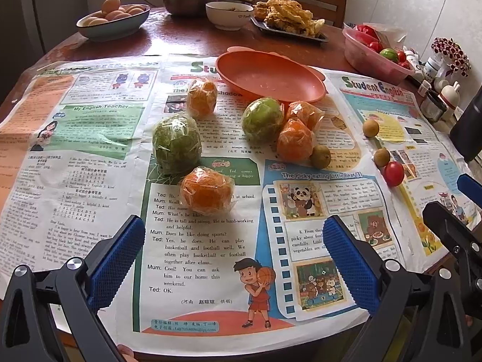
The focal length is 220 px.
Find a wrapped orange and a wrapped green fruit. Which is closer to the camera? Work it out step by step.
Wrapped orange: pixel (207, 194), depth ≈ 15.1 cm
Wrapped green fruit: pixel (178, 143), depth ≈ 17.3 cm
Comparison: 15.1 < 17.3
Closer to the camera: wrapped orange
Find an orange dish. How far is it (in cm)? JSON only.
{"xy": [269, 80], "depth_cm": 31.3}
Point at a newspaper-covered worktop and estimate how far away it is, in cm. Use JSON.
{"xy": [65, 181], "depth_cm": 17.0}
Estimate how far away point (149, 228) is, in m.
0.160
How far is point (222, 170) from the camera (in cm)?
20.5
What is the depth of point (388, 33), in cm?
43.0
